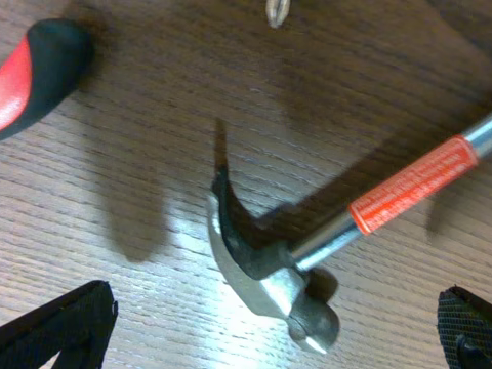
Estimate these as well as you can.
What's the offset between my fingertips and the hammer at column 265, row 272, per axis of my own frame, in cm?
0.3 centimeters to the left / 0.8 centimeters up / 0.4 centimeters forward.
